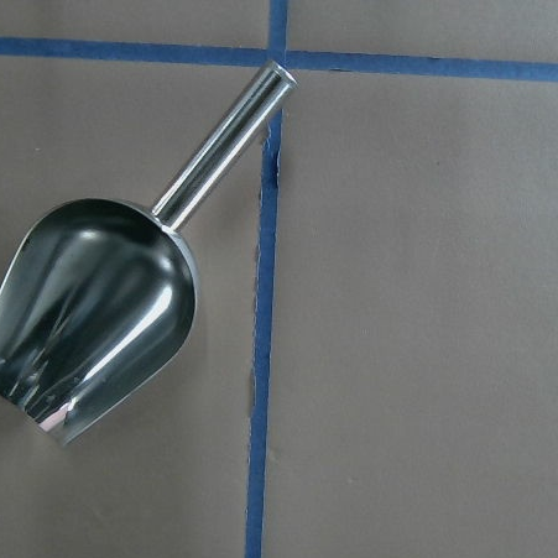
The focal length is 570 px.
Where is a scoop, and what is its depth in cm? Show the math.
Pixel: (89, 317)
Endpoints: (14, 404), (281, 66)
Apparent size = √((281 − 14)² + (404 − 66)²) = 431 px
True size ≈ 23.3 cm
Distance = focal length × true size / apparent size = 570 × 23.3 / 431 = 30.8 cm
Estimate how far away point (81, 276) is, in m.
0.300
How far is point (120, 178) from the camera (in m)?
0.328
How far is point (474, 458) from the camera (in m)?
0.345
